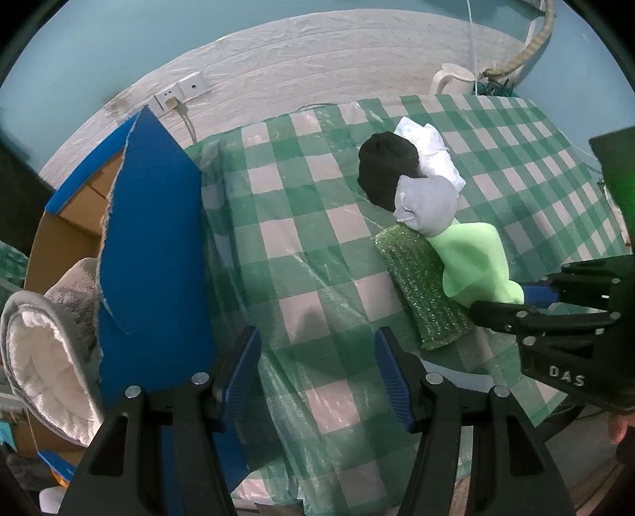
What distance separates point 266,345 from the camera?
6.48 inches

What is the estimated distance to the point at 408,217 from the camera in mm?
159

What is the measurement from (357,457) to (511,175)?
0.346 m

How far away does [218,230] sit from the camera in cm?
20.0

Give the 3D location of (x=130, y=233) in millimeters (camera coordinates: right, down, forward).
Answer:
(-106, -20, 109)

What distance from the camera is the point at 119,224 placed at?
10.0 cm

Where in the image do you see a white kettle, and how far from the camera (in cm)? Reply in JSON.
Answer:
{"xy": [455, 79], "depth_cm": 48.3}

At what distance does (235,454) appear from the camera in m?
0.133

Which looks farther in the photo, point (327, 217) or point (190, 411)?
point (327, 217)

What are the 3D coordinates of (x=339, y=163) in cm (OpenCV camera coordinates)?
(2.4, -10.5, 23.1)

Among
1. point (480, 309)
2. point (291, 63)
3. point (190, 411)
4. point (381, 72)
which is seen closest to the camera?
point (190, 411)

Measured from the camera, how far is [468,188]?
0.219 meters

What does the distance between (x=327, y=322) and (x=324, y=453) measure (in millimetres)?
99

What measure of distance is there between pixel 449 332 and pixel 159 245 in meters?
0.214

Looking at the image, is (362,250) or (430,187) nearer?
(430,187)

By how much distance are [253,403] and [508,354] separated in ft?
0.688

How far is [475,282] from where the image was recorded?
5.31 inches

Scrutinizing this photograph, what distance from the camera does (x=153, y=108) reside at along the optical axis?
0.521m
